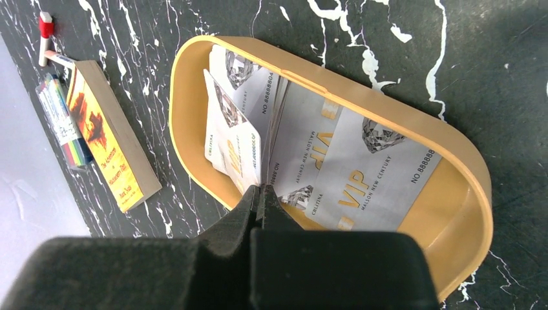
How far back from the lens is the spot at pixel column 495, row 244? About 13.7 centimeters.
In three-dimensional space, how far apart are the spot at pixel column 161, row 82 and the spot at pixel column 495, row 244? The distance is about 27.8 centimeters.
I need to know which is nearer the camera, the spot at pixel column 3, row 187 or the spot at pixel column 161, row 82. The spot at pixel column 161, row 82 is the nearer one.
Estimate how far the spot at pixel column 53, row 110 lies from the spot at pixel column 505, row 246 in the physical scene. Around 58.7 centimeters.
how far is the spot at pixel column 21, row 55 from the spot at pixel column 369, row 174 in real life It's about 66.5 centimeters.
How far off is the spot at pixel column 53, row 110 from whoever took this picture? About 45.6 centimeters.
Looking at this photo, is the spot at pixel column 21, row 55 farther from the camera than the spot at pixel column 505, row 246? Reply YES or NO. YES.
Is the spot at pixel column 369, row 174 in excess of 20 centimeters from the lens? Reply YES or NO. NO.
